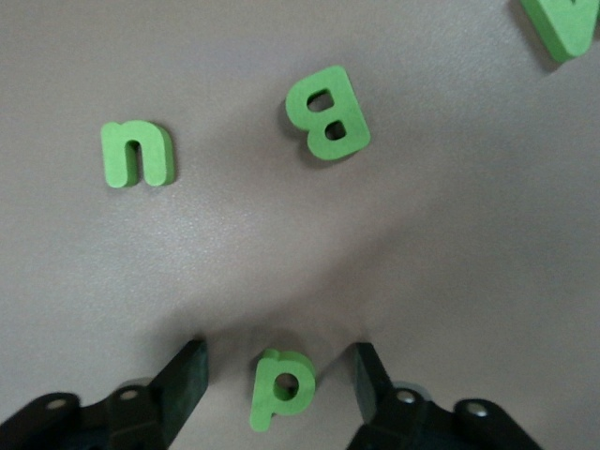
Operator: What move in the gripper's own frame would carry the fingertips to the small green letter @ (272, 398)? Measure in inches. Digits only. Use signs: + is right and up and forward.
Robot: (-0.1, -0.2, -0.8)
